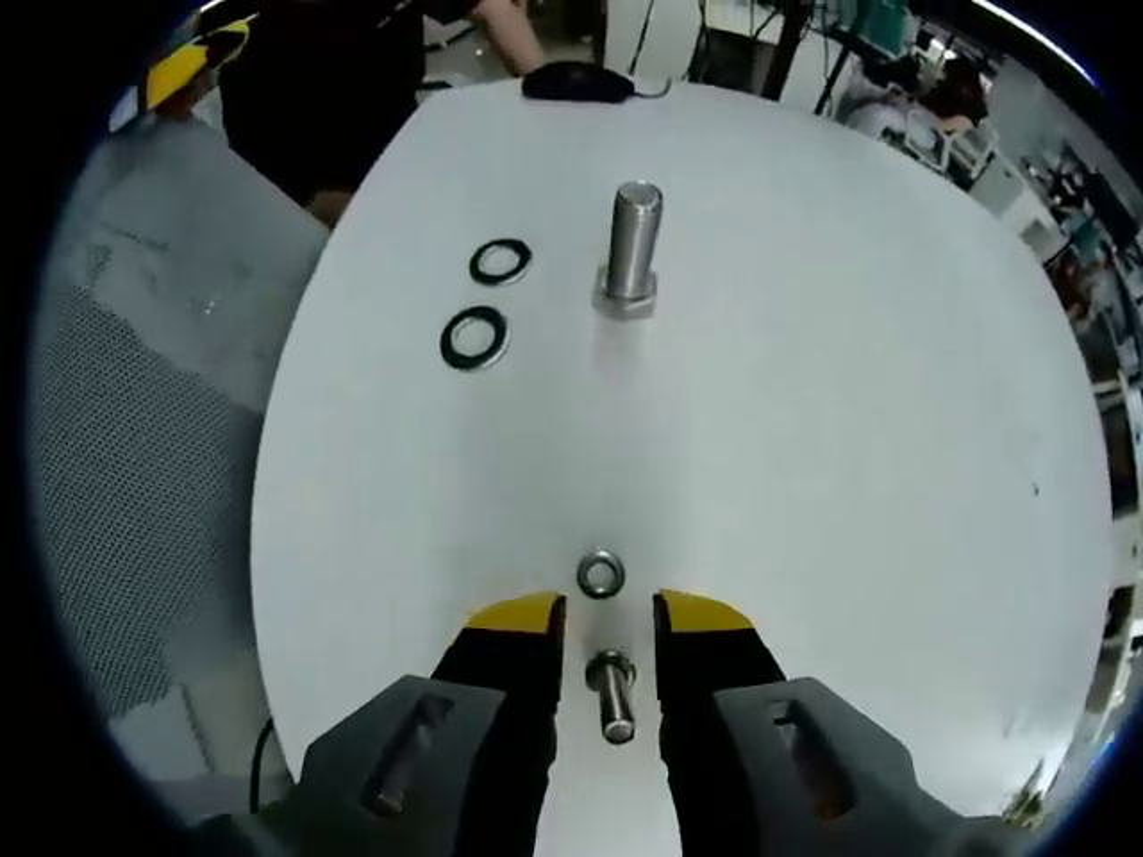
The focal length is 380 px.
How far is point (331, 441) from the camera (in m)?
0.16
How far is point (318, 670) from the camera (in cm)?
12.6
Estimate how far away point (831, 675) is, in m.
0.13
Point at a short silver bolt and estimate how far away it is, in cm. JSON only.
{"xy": [613, 690], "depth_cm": 10.4}
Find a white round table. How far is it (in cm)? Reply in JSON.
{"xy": [858, 411], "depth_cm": 17.1}
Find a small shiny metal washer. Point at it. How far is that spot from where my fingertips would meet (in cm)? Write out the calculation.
Where the fingertips would meet: at (622, 583), depth ~ 12.8 cm
Small shiny metal washer: at (600, 574), depth ~ 14.7 cm
Forward = object depth - fingertip depth = 14.7 - 12.8 = 1.9 cm
Right of the fingertips ~ -0.7 cm
Down from the fingertips ~ 0.4 cm
Distance = sqrt(forward**2 + right**2 + down**2) = sqrt(1.9**2 + (-0.7)**2 + 0.4**2) = 2.1 cm
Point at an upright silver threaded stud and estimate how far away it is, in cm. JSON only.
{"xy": [631, 245], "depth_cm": 14.0}
